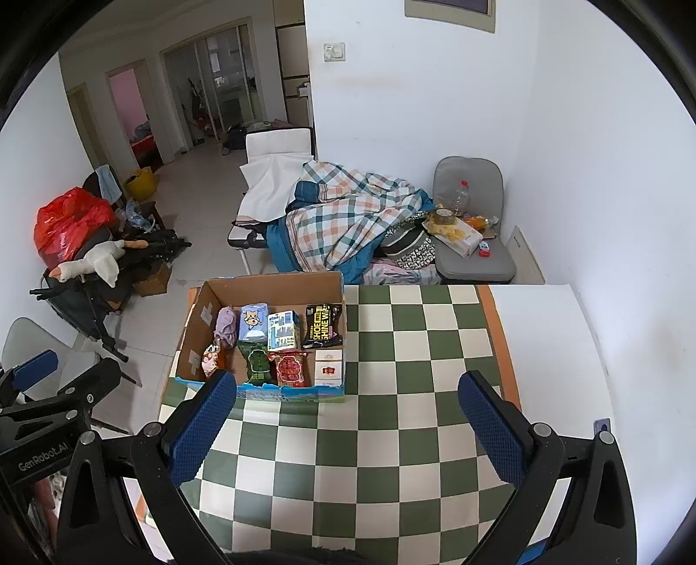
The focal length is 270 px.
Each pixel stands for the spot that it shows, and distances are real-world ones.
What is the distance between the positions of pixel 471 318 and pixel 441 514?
458 mm

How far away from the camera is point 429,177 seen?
120.2 centimetres

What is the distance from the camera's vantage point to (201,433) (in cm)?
7.7

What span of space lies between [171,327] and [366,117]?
164.5cm

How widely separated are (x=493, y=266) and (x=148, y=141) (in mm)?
5650

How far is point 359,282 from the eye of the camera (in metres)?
1.23

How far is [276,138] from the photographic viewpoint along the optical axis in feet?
4.05

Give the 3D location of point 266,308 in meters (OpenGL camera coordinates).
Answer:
(-0.184, -0.029, -0.605)

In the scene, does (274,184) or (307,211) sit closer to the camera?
(307,211)

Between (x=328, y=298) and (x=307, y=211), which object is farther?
(x=307, y=211)

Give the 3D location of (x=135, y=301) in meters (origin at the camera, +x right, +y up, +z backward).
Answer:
(-1.626, -0.046, -1.622)

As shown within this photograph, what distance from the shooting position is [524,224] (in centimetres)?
100.7

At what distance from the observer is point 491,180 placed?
43.19 inches

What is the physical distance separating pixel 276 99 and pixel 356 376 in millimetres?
3947

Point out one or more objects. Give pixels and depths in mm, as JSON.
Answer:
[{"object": "green-and-white checked table", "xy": [391, 434], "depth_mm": 465}, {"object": "open cardboard box", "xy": [279, 282], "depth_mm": 592}]

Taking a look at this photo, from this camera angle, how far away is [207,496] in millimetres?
378

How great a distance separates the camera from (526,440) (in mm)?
61

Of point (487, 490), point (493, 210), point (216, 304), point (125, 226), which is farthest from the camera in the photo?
point (125, 226)
